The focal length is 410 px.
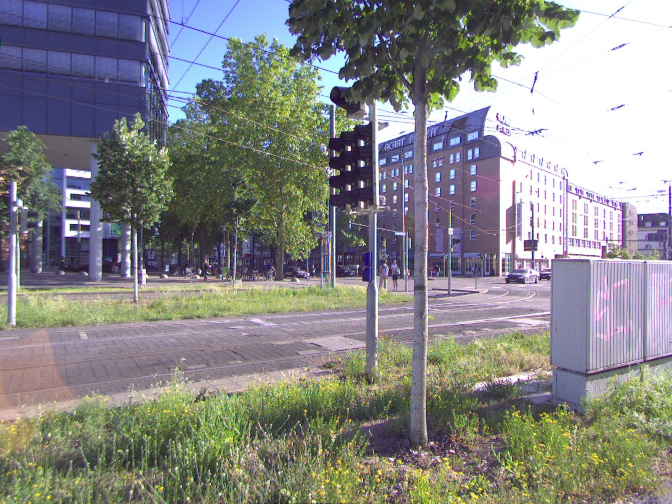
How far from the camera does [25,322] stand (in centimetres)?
987

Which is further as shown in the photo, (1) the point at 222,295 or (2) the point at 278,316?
(1) the point at 222,295

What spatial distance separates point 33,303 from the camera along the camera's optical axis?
12.5 metres

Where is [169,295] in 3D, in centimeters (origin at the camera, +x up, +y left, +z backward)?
(-167, 665, -1627)

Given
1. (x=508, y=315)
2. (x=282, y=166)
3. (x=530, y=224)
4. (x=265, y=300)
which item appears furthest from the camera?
(x=530, y=224)

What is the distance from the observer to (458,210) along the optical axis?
75.6 m

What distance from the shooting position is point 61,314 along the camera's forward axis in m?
10.6

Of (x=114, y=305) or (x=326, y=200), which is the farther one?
(x=114, y=305)

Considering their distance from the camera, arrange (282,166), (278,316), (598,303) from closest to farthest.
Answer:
(598,303)
(278,316)
(282,166)

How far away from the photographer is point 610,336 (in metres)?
4.39

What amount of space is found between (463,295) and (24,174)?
23.0m

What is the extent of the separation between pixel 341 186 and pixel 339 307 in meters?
9.25

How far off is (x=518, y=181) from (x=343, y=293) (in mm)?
66879

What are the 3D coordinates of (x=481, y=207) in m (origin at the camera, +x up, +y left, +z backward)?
(7.31, -24.98, -72.10)

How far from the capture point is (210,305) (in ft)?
47.0

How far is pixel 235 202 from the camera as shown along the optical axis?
27.5m

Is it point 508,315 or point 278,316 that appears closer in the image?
point 278,316

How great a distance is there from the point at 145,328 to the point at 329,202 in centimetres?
604

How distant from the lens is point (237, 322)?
425 inches

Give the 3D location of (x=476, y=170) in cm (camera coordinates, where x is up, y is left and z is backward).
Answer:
(1367, -2439, -7307)

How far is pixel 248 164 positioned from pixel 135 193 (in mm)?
17059

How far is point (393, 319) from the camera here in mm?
11598

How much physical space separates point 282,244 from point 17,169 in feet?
69.2
